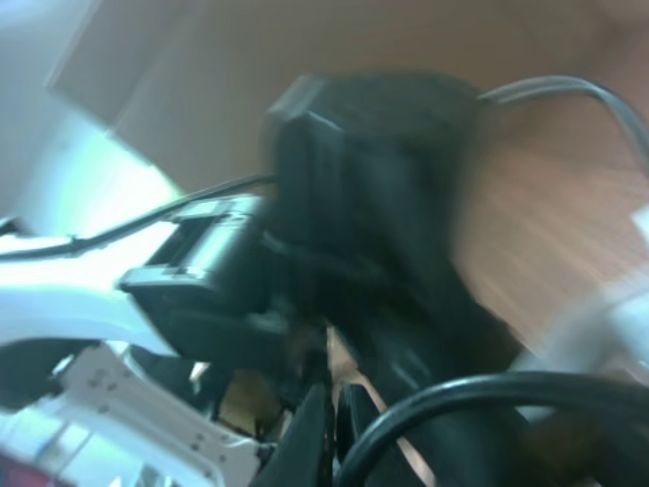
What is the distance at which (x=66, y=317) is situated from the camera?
237 millimetres

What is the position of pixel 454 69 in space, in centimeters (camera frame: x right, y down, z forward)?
(24.1, -32.0, 79.5)

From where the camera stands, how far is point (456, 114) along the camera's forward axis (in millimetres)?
131

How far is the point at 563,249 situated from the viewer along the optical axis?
0.503m

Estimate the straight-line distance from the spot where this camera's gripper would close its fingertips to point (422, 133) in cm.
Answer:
7.7

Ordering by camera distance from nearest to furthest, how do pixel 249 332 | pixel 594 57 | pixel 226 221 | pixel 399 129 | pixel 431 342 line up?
1. pixel 399 129
2. pixel 431 342
3. pixel 249 332
4. pixel 226 221
5. pixel 594 57

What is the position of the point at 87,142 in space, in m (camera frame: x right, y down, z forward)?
(-1.096, -0.467, 2.061)

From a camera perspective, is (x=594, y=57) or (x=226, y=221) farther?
(x=594, y=57)

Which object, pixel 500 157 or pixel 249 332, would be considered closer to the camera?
pixel 249 332

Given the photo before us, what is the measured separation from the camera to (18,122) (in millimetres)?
2071

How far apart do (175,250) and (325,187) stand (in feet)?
0.292

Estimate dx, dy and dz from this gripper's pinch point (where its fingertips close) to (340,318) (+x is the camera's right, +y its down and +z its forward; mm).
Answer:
(3, -4, 84)

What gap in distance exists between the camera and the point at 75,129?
6.710 feet

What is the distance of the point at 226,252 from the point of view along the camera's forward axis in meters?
0.189

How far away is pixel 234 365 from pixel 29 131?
2379 millimetres

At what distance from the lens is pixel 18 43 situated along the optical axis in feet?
6.354

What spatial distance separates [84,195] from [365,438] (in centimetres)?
240.6

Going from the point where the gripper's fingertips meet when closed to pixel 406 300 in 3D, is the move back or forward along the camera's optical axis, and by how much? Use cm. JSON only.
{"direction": "forward", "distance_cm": 6.9}

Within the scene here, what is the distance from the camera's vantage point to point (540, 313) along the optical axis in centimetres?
47.1

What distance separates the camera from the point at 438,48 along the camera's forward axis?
0.784 metres

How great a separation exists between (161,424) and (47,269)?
20.3 centimetres

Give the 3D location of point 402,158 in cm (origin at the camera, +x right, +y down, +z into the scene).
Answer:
(2.3, -2.5, 12.7)

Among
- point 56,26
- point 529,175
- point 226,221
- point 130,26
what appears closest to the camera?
point 226,221

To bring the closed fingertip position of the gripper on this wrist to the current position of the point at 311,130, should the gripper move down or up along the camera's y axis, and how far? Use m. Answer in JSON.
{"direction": "up", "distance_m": 0.070}

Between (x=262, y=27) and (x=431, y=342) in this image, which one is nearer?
(x=431, y=342)

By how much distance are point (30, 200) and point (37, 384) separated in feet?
7.496

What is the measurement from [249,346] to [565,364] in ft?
1.133
